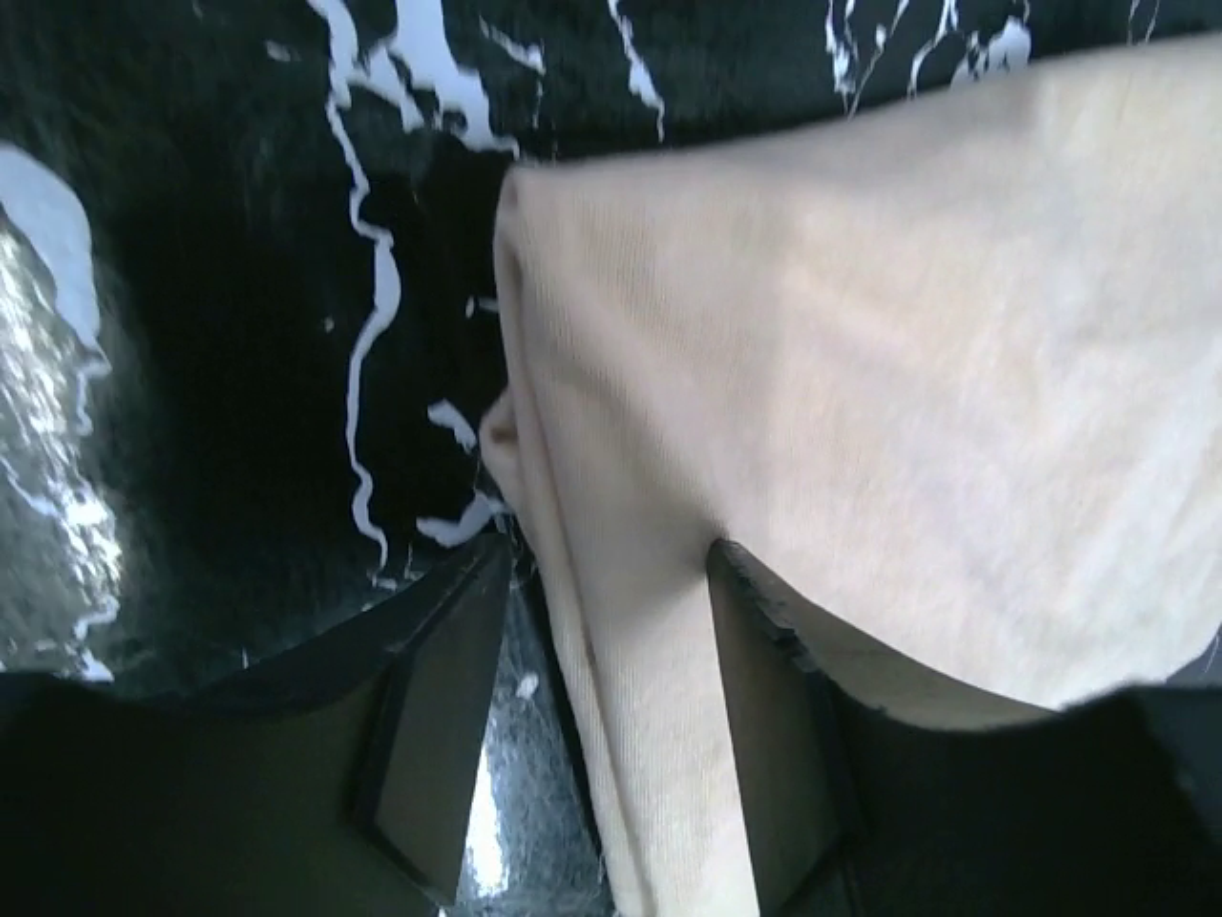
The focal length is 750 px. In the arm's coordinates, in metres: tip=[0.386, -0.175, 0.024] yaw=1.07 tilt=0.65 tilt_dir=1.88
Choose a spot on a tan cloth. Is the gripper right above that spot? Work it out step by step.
Tan cloth: at (898, 348)
Spot straight below the gripper: (604, 562)
Offset right in the image ≈ 0.062 m
Offset up in the image ≈ 0.039 m
Image right, in the arm's axes = (cos(yaw), sin(yaw)) = (cos(1.07), sin(1.07)) = (0.480, 0.877)
Image up, in the arm's axes = (-sin(yaw), cos(yaw)) = (-0.877, 0.480)
Move = offset right × image right + offset up × image up = 0.062 × (0.480, 0.877) + 0.039 × (-0.877, 0.480) = (-0.004, 0.073) m
New position = tip + move = (0.386, -0.175) + (-0.004, 0.073) = (0.382, -0.102) m
Distance to move = √((-0.004)² + 0.073²) = 0.073 m
Lined up (within 0.02 m)? 0.073 ≥ 0.02, so no
